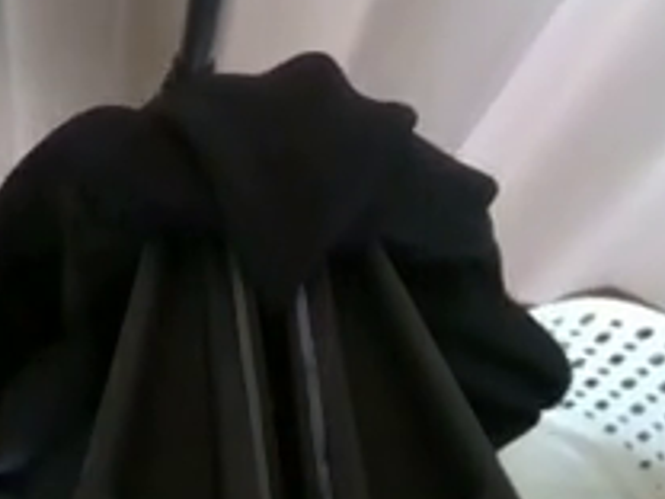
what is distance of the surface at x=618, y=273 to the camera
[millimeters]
about 1135 millimeters
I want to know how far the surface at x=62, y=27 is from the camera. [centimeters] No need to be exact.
about 89 centimeters
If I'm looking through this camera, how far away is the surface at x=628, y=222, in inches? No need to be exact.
about 41 inches
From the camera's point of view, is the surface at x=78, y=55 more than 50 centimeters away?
yes
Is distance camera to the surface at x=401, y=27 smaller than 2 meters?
yes
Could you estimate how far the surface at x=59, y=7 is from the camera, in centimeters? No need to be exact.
about 86 centimeters
